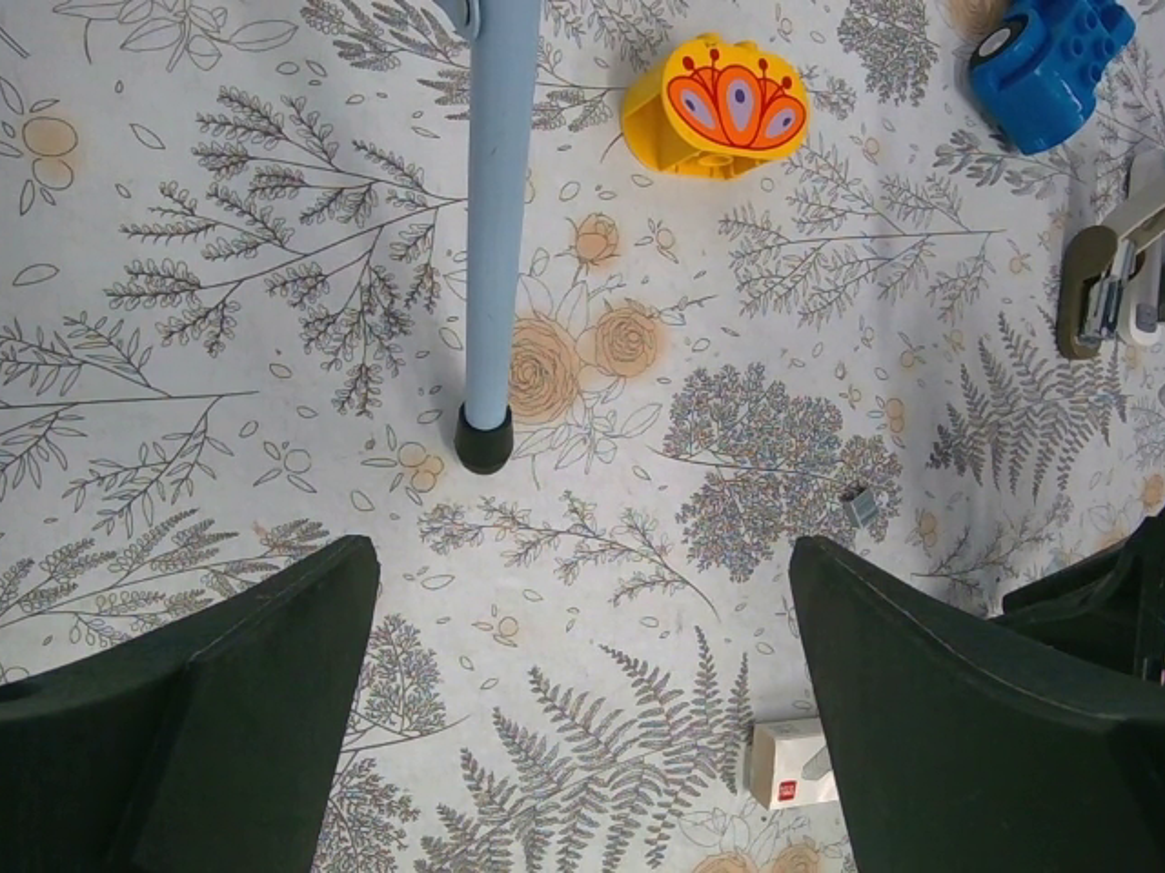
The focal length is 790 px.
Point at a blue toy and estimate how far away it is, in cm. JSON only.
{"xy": [1042, 59], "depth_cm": 34.1}
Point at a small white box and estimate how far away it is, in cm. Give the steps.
Pixel: (790, 755)
Endpoints: (785, 720), (796, 805)
Size in pixels = sqrt((796 - 785)^2 + (805 - 720)^2) = 86 px
Real size ≈ 3.5 cm
Distance = focal length * real size / size in pixels = 790 * 3.5 / 86 = 32.2 cm
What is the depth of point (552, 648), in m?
0.293
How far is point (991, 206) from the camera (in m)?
0.382
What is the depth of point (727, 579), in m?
0.326
